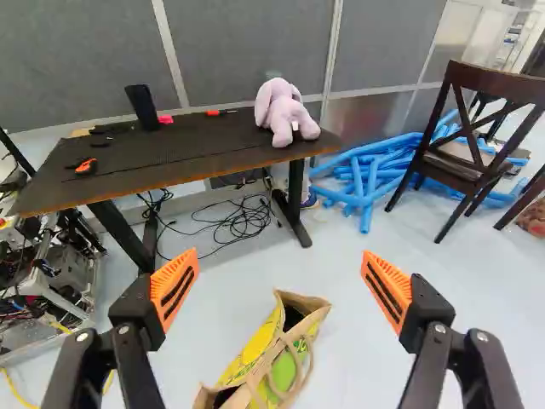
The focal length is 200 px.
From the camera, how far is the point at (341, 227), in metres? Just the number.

1.3

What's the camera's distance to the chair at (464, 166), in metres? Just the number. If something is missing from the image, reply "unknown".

1.0

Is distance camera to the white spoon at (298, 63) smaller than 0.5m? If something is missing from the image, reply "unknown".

unknown

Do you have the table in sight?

Yes

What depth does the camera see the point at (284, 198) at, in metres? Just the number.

1.5

